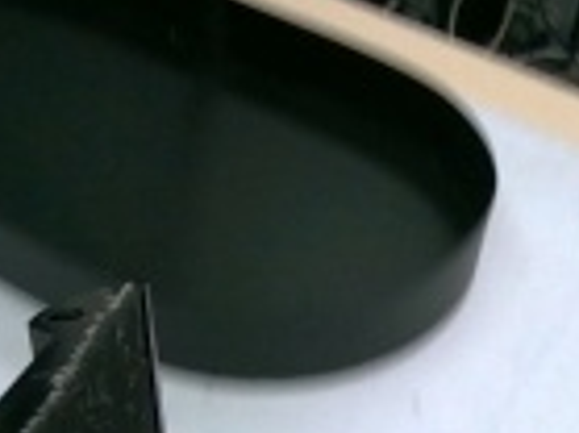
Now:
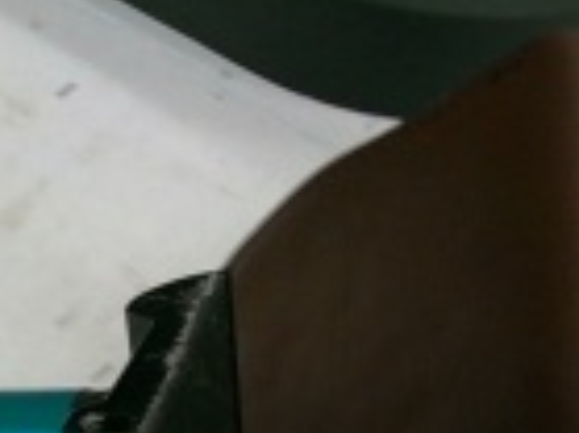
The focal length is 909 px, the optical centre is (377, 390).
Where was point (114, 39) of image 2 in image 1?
[1, 324]
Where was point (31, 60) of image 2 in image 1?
out of view
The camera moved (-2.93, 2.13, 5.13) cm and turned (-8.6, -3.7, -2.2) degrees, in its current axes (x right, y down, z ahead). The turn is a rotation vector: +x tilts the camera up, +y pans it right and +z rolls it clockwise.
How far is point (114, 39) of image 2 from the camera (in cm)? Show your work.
In image 1: (1, 324)
Lens distortion: small
With the camera's turn undone = (1, 324) rotated by (8.6, 3.7, 2.2) degrees = (66, 174)
Shift in y = 174 − 39 = 135 px
Pixels from centre = 174 − 390 = -216 px
Depth = (focal length × move down − pixels from centre × move ahead) / shift = (909 × 2.13 − (-216) × 5.13) / 135 = (1936.17 − (-1108.08)) / 135 = 3044.25 / 135 = 22.6 cm
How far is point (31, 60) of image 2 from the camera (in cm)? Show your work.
In image 1: out of view, so can't triangulate
Depth by eye ≈ 21.4 cm
